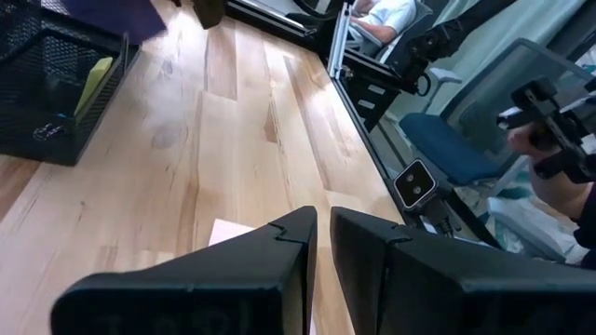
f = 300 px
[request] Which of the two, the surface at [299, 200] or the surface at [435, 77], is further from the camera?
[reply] The surface at [435, 77], I'd say.
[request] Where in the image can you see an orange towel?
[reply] I can't see the orange towel here.
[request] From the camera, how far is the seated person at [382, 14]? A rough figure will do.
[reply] It's 211 cm away.
